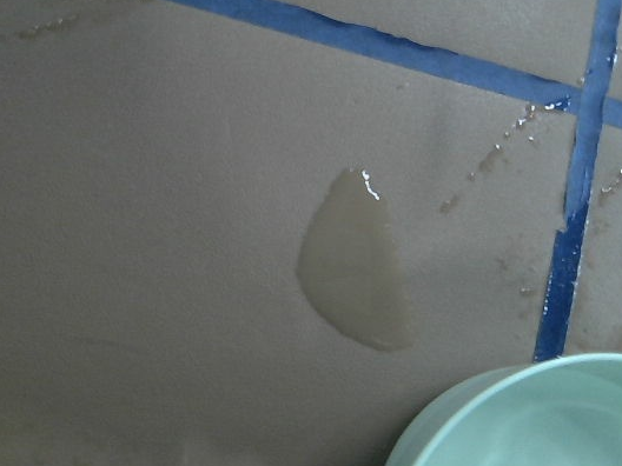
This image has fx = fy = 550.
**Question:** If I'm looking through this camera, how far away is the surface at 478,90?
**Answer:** 18.5 cm.

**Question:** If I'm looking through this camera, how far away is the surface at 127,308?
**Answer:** 16.7 cm.

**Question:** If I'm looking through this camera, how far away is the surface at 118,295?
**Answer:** 16.7 cm.

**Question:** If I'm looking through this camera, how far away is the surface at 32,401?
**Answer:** 16.3 cm.

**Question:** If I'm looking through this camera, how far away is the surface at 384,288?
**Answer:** 17.6 cm.

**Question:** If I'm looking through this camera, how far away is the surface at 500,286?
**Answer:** 18.1 cm.

